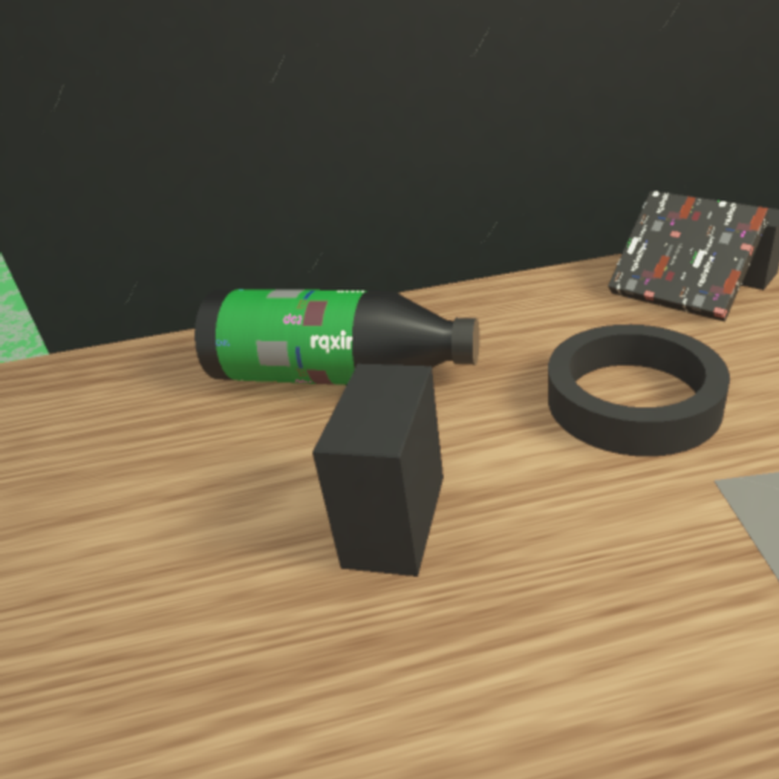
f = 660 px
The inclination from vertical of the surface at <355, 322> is 51 deg.
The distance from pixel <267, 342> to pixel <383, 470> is 172 millimetres.
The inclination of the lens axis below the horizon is 35 deg.
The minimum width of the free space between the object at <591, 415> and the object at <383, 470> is 78 millimetres.
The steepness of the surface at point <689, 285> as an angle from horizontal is 40 deg.
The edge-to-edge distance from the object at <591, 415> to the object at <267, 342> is 45 millimetres.
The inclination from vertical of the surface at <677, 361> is 0 deg.
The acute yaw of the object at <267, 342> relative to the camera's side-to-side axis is 14 deg.
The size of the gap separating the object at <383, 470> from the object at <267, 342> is 62 millimetres.
